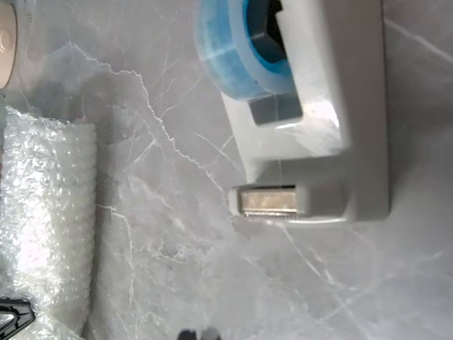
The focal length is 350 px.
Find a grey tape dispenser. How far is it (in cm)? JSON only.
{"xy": [297, 67], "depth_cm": 12.4}
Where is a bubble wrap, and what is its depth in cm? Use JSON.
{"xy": [39, 177], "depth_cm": 25.9}
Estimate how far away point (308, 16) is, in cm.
11.8
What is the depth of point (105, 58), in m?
0.317
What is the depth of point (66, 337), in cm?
28.0
